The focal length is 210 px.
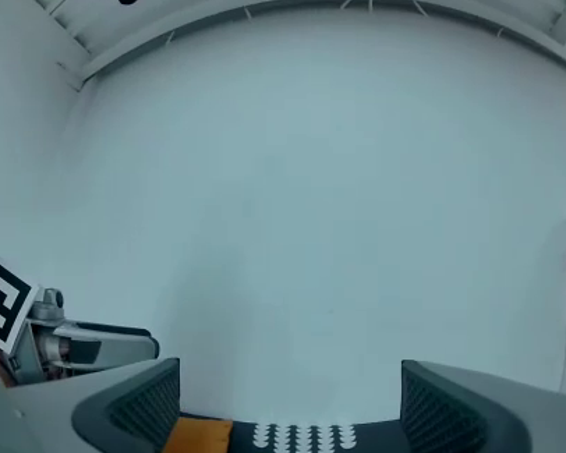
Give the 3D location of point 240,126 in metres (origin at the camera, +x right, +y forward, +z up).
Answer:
(-0.167, 0.812, 0.401)

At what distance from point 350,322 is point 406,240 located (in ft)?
0.995

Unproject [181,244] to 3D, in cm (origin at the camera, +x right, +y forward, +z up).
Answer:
(-35.8, 70.5, -5.7)

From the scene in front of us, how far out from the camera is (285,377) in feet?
1.719

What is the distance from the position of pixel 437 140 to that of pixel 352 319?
717 millimetres

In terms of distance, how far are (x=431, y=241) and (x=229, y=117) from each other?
0.878 meters

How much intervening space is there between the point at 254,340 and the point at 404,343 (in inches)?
17.95

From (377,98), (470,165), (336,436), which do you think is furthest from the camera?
(377,98)

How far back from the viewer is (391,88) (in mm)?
765

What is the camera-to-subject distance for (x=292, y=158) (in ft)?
2.393

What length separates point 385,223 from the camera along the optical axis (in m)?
0.614

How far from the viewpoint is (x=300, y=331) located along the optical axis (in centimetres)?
56.0

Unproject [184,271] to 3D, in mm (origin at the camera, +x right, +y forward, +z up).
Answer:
(-339, 674, -146)

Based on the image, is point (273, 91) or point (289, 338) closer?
point (289, 338)

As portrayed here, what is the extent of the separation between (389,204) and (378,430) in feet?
2.296

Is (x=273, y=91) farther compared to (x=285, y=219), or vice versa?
(x=273, y=91)

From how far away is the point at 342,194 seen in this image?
663mm

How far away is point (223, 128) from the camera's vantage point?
32.40 inches

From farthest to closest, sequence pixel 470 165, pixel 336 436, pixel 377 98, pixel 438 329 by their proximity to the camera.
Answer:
pixel 377 98, pixel 470 165, pixel 438 329, pixel 336 436

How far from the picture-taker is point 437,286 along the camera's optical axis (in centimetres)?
53.3

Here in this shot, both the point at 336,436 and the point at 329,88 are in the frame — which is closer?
the point at 336,436

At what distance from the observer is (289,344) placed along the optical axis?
0.553 metres

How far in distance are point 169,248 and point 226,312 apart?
0.319 m
